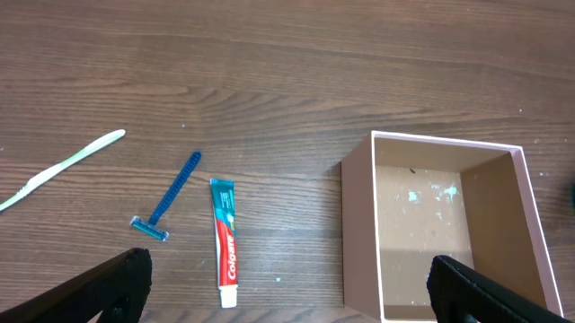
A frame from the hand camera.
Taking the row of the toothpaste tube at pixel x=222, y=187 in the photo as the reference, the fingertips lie below it.
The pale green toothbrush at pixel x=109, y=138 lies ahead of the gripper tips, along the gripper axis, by 0.27 m.
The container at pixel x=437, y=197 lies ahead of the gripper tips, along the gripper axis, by 0.28 m.
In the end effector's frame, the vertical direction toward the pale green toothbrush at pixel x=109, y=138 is down.
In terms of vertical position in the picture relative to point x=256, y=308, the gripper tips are further up.
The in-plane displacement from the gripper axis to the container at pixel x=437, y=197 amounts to 0.21 m right and 0.15 m down.
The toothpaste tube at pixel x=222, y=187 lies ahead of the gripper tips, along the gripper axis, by 0.24 m.
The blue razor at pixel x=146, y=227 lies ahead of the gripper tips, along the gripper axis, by 0.20 m.
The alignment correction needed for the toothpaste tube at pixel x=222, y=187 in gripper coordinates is 0.08 m left and 0.11 m down.
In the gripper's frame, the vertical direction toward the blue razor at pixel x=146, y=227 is down.
